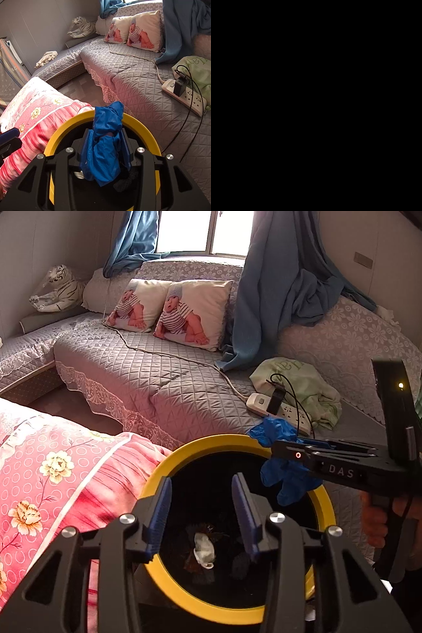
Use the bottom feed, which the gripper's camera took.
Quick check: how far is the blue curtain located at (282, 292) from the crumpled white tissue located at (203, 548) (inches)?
39.6 in
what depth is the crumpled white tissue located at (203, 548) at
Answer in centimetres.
35.2 cm
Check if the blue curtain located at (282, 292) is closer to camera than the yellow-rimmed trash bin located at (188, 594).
No
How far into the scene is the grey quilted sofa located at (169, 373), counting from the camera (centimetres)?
65.7 cm
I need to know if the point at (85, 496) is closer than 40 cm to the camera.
Yes
